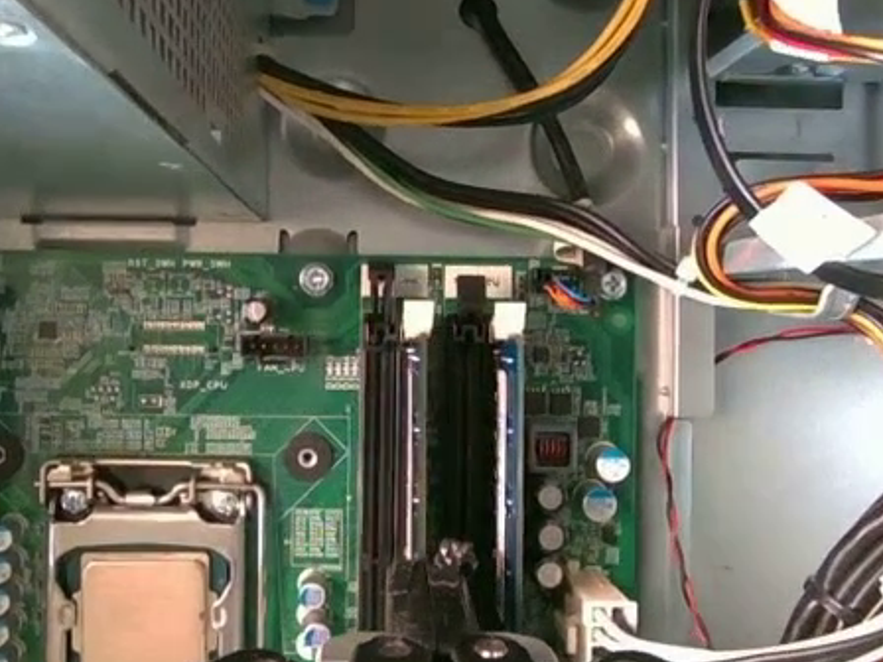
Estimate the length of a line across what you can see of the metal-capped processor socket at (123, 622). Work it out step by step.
Physical span: about 3.1 cm
Edges: (75, 622), (209, 622)
Span in pixels = 209 - 75 = 134 px
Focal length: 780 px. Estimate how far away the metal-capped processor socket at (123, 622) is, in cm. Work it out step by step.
Distance from the camera = focal length * physical span / span in pixels = 780 * 3.1 / 134 = 18.0 cm
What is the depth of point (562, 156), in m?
0.199
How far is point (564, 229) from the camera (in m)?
0.187
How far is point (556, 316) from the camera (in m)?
0.191
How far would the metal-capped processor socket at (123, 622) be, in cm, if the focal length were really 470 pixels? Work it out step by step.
Distance from the camera = focal length * physical span / span in pixels = 470 * 3.1 / 134 = 10.9 cm
